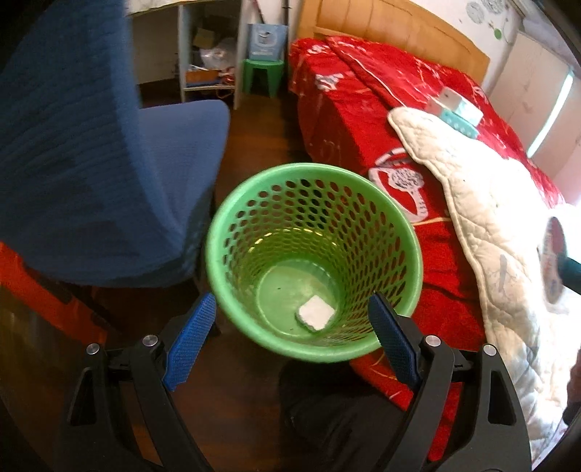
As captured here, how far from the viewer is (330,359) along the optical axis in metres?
0.196

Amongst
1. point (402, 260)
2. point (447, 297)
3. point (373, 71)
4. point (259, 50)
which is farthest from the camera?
point (259, 50)

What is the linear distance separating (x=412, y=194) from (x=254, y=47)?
1.488 meters

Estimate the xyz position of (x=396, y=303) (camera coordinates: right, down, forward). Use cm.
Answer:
(13.4, 8.9, 25.7)

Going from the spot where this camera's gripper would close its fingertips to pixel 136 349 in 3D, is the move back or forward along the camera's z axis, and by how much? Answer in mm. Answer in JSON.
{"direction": "back", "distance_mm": 72}

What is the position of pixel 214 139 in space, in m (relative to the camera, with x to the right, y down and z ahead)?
(-0.145, -0.176, 0.372)

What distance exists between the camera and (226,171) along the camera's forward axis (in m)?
0.939

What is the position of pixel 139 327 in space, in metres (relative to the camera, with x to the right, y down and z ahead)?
(-0.494, 0.300, 0.553)

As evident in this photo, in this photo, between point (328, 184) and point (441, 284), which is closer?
point (441, 284)

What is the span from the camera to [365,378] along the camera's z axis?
0.841 feet

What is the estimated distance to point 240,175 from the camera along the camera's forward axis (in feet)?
3.066

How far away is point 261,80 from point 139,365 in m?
1.738

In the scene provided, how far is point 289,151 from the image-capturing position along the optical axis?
3.486 ft

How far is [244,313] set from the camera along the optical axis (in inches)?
8.50

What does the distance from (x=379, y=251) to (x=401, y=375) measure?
0.969 ft

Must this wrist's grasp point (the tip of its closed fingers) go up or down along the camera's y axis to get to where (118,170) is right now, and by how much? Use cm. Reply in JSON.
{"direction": "up", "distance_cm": 7.6}

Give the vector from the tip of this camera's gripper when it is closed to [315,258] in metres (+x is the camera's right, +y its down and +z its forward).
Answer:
(0.052, 0.019, 0.364)

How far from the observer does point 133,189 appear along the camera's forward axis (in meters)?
0.128

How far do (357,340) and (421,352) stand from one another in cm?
18.5

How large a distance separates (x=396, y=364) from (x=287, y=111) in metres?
1.487

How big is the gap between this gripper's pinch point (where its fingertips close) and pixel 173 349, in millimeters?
78

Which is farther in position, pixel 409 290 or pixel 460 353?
pixel 409 290

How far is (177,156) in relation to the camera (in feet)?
1.061

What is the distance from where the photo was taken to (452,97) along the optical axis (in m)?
0.401

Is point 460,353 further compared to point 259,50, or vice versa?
point 259,50

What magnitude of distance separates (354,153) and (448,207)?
234 millimetres

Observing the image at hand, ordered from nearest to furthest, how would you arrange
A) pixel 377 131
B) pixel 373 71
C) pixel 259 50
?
pixel 377 131, pixel 373 71, pixel 259 50
